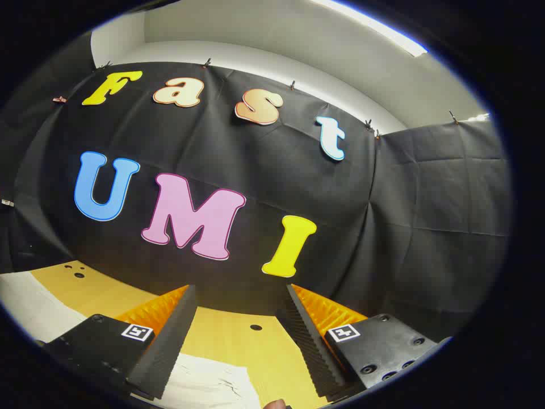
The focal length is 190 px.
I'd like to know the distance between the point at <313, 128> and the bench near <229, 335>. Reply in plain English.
The straight-line distance between the point at <313, 128> and the bench near <229, 335> is 112.0 cm.
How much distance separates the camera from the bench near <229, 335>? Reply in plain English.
In camera coordinates, the bench near <229, 335> has a depth of 50.7 cm.
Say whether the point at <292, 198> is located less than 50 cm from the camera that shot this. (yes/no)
No.
